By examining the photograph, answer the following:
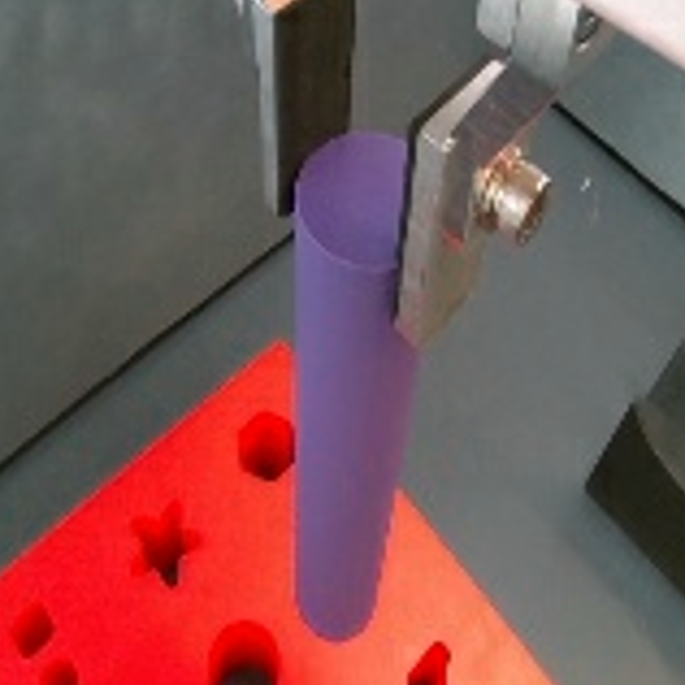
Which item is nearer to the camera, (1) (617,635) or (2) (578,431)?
(1) (617,635)

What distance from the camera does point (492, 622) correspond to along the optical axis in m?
0.346

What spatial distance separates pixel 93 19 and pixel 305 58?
1.096 feet

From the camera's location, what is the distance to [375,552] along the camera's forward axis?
0.780 feet

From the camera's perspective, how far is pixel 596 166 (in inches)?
23.86

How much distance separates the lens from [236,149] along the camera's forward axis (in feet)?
1.618

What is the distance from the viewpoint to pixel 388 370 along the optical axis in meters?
0.173

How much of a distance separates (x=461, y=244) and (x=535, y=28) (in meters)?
0.032

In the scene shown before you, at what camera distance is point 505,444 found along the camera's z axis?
458mm

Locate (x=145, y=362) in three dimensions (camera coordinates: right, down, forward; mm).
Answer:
(-136, 10, 462)

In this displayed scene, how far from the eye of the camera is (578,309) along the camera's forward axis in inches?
20.60

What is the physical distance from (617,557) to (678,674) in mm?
59

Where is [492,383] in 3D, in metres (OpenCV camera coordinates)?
(0.105, 0.022, 0.482)

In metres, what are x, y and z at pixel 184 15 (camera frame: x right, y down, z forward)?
(-0.108, -0.168, 0.465)

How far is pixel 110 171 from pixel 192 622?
0.756 feet

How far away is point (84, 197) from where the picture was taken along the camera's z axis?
431mm

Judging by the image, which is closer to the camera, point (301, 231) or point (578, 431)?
point (301, 231)

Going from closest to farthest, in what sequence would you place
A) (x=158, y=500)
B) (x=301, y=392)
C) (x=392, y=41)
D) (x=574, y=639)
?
1. (x=301, y=392)
2. (x=158, y=500)
3. (x=574, y=639)
4. (x=392, y=41)

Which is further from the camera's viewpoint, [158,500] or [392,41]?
[392,41]

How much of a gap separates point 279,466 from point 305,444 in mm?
223

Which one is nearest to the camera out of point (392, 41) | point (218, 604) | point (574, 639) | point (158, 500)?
point (218, 604)

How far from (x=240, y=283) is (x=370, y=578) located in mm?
283

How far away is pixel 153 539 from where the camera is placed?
0.367 meters
